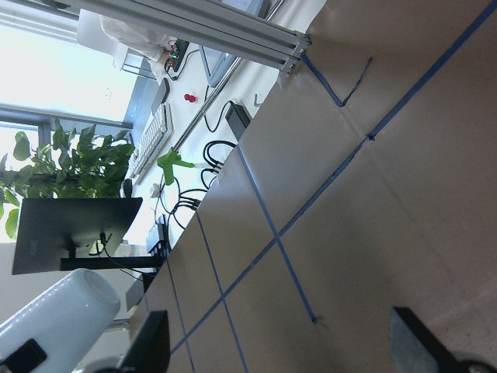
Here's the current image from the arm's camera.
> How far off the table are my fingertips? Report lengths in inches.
I'd estimate 12.6 inches.
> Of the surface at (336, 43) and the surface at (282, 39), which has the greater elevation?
It's the surface at (282, 39).
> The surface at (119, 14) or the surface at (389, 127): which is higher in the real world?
It's the surface at (119, 14).
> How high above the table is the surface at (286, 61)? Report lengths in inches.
Its height is 1.0 inches.
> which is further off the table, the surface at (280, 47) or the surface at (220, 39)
It's the surface at (220, 39).
